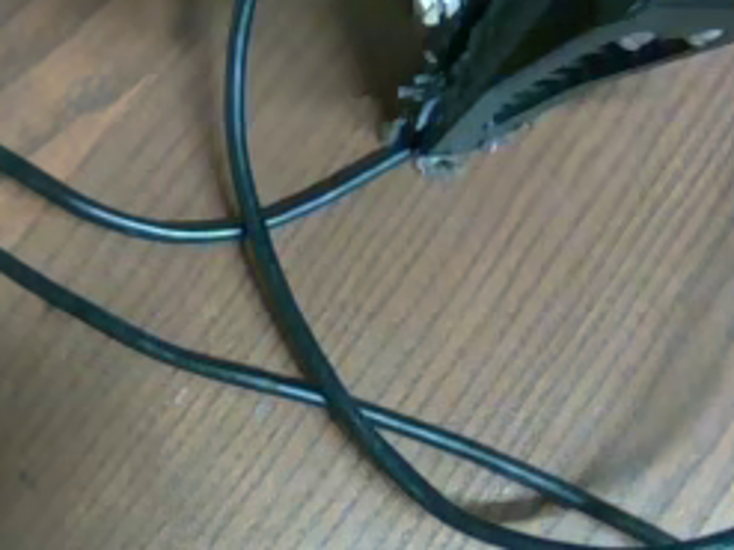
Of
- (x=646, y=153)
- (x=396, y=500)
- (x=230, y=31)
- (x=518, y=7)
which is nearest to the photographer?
(x=518, y=7)

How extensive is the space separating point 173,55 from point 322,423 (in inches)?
3.81

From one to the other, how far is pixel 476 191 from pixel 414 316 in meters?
0.04

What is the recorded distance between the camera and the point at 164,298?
21.9 centimetres

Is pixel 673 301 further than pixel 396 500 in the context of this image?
Yes

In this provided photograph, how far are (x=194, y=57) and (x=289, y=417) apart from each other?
91 millimetres

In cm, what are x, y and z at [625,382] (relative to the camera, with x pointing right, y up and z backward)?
(5.8, -2.6, -24.0)

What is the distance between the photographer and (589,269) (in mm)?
246

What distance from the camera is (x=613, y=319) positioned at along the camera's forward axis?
0.24m

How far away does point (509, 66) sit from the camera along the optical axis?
0.625 feet

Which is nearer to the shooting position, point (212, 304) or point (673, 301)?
point (212, 304)

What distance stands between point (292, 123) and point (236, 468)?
0.09 meters

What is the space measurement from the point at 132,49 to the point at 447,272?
0.306 ft

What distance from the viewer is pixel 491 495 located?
22.3cm

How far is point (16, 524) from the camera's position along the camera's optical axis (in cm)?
19.5

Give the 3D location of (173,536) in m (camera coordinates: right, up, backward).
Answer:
(-0.042, -0.057, -0.203)

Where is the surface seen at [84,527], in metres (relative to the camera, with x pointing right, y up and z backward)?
(-0.061, -0.055, -0.199)

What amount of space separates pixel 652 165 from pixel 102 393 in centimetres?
14.6

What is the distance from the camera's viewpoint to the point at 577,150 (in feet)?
0.84

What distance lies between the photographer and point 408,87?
233mm

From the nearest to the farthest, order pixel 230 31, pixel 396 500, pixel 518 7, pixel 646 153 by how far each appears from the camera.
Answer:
1. pixel 518 7
2. pixel 396 500
3. pixel 230 31
4. pixel 646 153

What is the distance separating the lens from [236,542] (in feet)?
0.68

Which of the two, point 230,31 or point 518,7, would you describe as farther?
point 230,31
